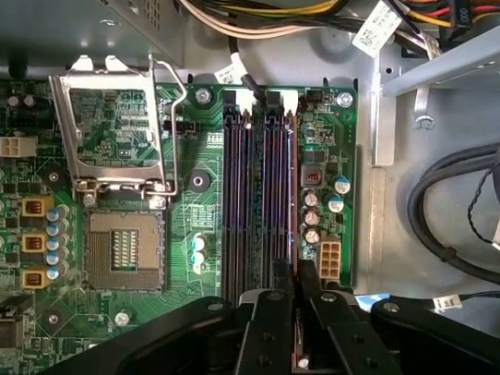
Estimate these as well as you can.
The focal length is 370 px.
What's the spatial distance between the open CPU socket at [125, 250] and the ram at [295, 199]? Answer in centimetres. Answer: 9.3 centimeters
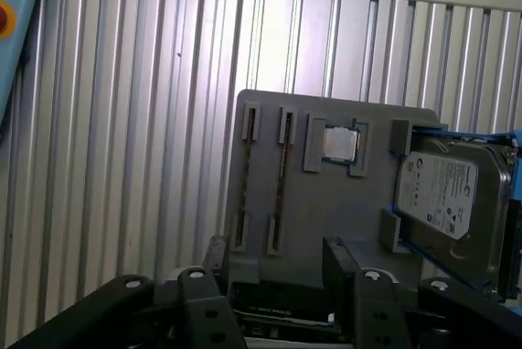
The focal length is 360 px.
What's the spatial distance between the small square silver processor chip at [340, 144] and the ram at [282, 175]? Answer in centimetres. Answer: 6.6 centimeters
